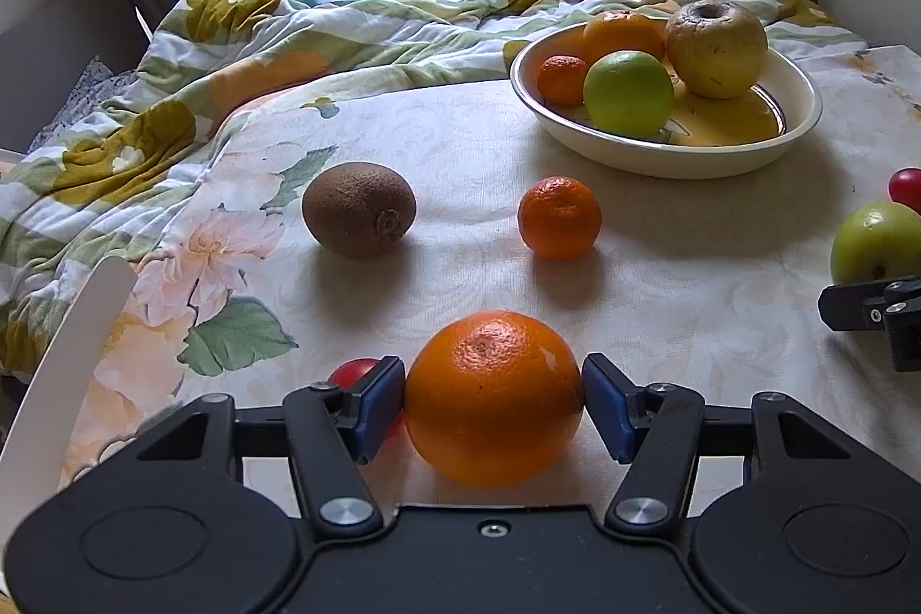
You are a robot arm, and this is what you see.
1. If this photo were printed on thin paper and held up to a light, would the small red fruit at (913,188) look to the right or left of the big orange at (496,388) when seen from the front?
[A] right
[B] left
A
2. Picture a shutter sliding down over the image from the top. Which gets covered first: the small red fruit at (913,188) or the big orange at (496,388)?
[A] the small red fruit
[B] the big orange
A
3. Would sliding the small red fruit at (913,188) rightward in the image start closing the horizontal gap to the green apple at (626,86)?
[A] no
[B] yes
A
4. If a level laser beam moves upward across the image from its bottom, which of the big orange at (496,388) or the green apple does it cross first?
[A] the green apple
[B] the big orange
B
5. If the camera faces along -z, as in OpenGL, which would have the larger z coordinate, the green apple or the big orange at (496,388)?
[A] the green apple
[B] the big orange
B
